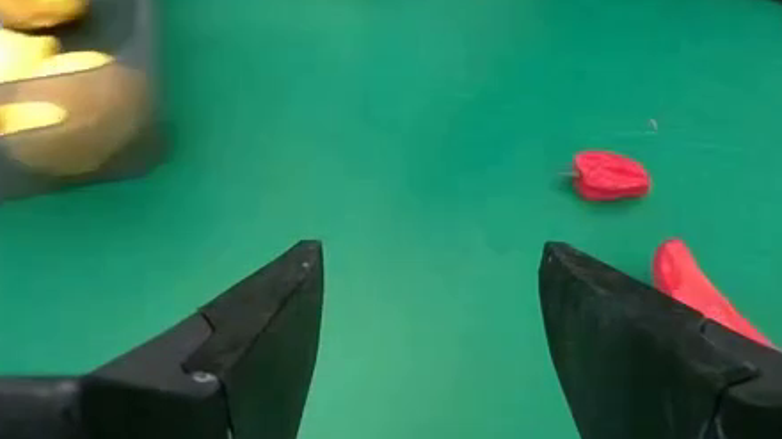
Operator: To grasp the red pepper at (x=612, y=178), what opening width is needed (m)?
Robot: 0.025 meters
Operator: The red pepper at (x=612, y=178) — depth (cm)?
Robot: 30.0 centimeters
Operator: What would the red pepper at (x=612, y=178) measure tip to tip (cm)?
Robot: 3.8 centimeters
